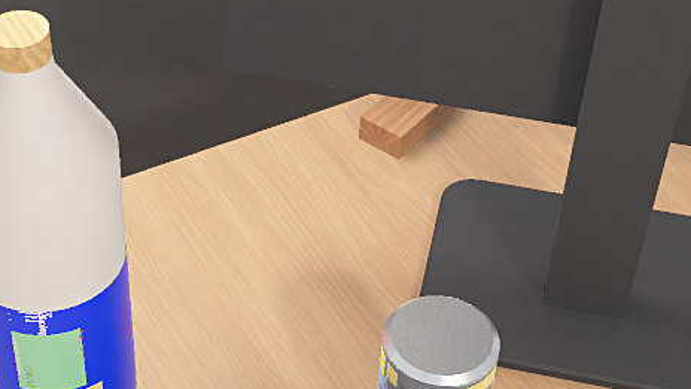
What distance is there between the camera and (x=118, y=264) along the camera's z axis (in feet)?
2.518

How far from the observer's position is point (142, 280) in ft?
3.206

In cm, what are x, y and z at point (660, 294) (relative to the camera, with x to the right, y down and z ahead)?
(21.7, 6.8, 98.0)

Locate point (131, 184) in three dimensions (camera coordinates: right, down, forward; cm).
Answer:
(-16.0, -0.8, 104.6)

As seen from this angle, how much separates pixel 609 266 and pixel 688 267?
98 mm

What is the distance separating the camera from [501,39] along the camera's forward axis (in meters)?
0.856

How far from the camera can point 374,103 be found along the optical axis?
1128 mm

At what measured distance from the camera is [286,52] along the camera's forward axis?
0.896 m

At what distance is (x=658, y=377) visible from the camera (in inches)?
36.47

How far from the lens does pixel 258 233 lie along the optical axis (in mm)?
1016

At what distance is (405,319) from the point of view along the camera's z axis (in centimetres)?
80.2
